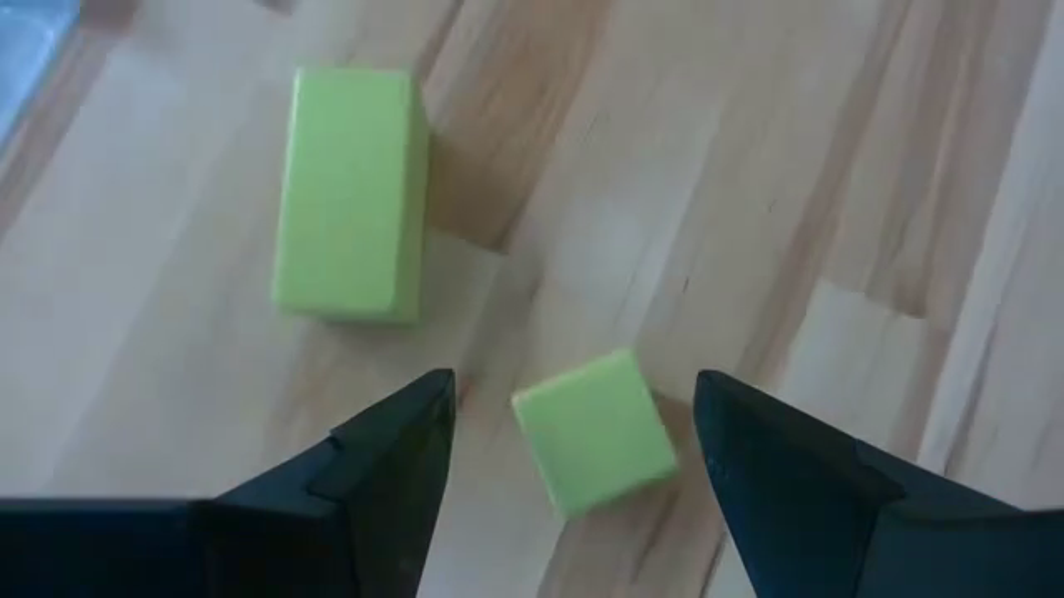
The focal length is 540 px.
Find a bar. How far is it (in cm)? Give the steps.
Pixel: (348, 191)
Edges: (345, 320), (360, 68)
Size in pixels = √((360 - 345)² + (320 - 68)²) = 252 px
Real size ≈ 6.1 cm
Distance = focal length · real size / size in pixels = 540 · 6.1 / 252 = 13.1 cm
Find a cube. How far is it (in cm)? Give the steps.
Pixel: (592, 431)
Edges: (568, 370), (623, 495)
Size in pixels = √((623 - 568)² + (495 - 370)²) = 137 px
Real size ≈ 3.0 cm
Distance = focal length · real size / size in pixels = 540 · 3.0 / 137 = 11.8 cm
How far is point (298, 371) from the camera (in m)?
0.142
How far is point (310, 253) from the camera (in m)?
0.123
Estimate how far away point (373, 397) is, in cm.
14.2
